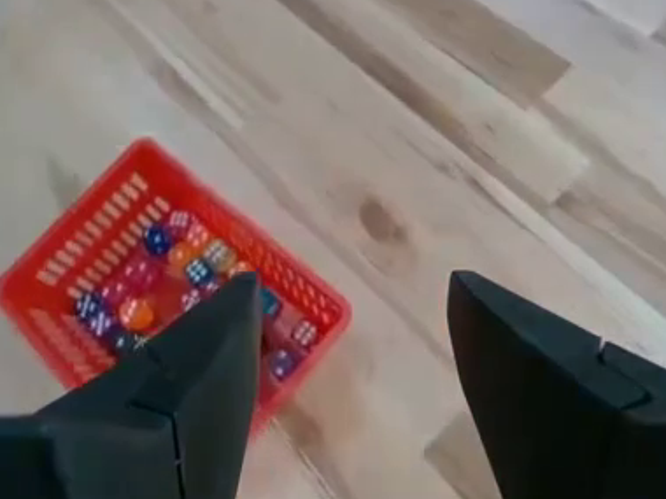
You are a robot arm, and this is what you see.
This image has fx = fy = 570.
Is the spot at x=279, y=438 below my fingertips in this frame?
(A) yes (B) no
(A) yes
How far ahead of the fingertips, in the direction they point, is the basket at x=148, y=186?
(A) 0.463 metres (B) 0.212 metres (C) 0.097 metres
(B) 0.212 metres
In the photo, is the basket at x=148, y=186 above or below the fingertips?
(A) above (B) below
(A) above
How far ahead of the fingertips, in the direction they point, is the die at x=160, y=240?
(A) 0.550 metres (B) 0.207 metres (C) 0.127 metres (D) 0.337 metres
(B) 0.207 metres
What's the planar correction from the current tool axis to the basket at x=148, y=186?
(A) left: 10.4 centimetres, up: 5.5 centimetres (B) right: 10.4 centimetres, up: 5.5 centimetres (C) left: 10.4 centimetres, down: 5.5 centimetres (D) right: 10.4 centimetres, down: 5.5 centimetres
(C) left: 10.4 centimetres, down: 5.5 centimetres
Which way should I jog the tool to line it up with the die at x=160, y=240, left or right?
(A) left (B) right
(A) left
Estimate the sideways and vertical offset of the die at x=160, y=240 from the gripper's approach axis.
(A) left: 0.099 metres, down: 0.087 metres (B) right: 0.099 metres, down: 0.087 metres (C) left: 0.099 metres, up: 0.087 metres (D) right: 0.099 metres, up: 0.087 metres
(A) left: 0.099 metres, down: 0.087 metres
